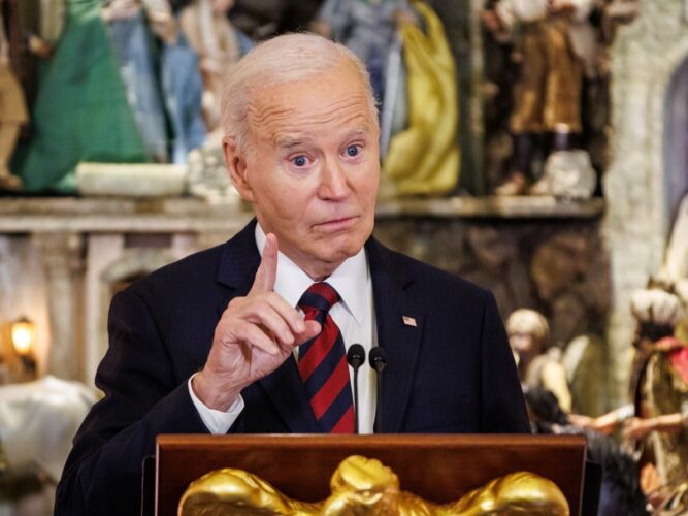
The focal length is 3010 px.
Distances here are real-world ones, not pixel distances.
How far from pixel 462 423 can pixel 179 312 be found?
20.7 inches

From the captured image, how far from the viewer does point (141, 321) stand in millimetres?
5156

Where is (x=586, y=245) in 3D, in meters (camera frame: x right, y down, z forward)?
(1.59, -0.08, 19.72)

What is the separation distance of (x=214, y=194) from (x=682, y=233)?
300 centimetres

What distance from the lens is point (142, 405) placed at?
497 cm

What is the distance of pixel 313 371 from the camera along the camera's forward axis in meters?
5.04

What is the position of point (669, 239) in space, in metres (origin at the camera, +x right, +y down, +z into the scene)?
(2.10, -0.12, 19.38)

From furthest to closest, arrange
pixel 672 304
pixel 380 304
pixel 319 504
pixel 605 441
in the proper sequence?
pixel 672 304 → pixel 605 441 → pixel 380 304 → pixel 319 504

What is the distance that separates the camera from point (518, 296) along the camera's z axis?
19.7 meters

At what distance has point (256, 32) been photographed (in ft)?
64.9

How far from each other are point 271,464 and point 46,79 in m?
15.8

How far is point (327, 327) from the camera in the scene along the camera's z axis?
5148 mm

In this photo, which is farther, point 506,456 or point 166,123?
point 166,123

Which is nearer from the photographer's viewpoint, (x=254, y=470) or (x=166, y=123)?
(x=254, y=470)

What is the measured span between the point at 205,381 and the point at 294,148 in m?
0.62

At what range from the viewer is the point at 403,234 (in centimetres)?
1944

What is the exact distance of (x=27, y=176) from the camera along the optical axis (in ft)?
63.6

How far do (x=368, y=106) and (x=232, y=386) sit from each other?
0.80m

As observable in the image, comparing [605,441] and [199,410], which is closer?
[199,410]

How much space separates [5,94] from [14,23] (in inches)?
20.5

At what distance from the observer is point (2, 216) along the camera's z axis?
19058 millimetres

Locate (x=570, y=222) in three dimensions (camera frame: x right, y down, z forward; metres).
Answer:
(1.50, -0.24, 19.89)

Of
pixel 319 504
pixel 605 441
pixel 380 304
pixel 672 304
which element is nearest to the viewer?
pixel 319 504
